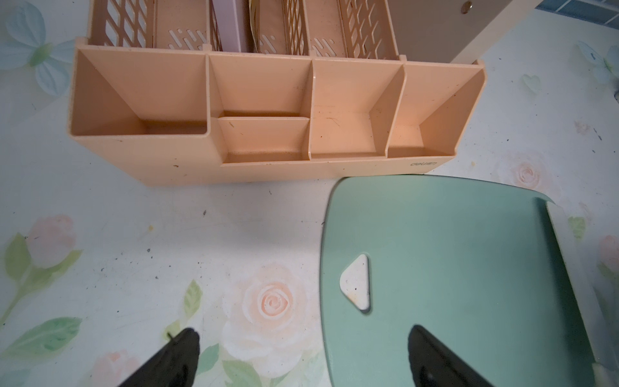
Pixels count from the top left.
Input: Determine how far the end effector tips are from the peach file organizer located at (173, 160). Measure in millimeters.
Output: 153 mm
